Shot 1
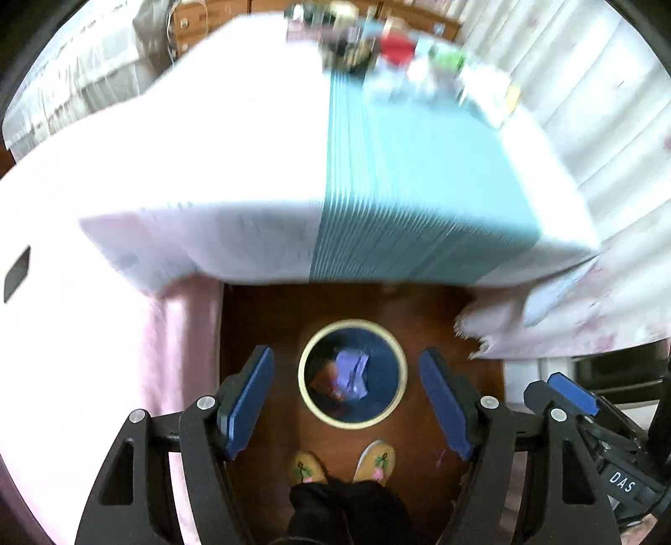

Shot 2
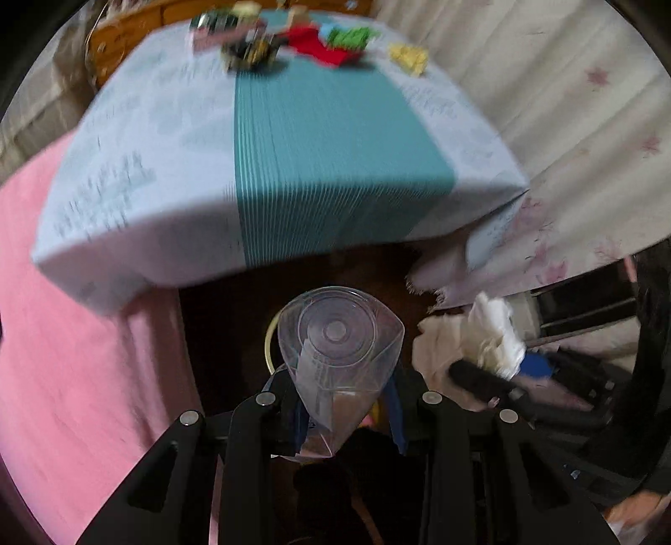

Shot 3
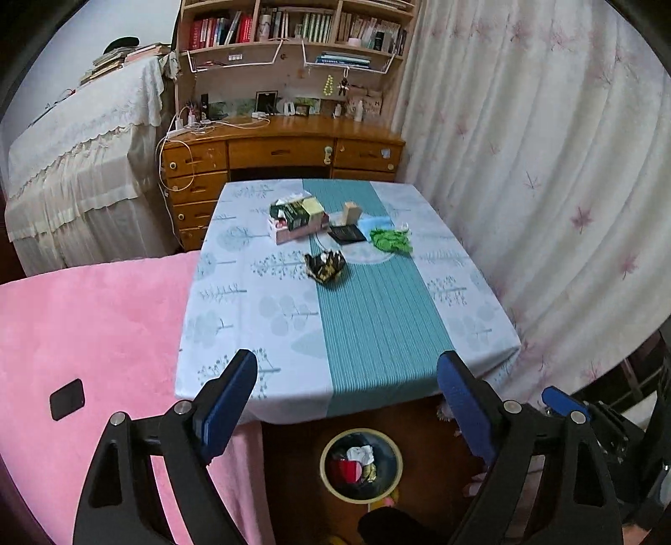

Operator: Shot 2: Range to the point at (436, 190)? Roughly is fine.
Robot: 295 mm.
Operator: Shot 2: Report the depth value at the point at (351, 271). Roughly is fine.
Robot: 981 mm.
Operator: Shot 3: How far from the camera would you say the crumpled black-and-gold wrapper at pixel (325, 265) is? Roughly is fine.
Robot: 580 mm.
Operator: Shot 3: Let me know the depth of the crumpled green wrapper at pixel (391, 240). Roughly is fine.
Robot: 698 mm.
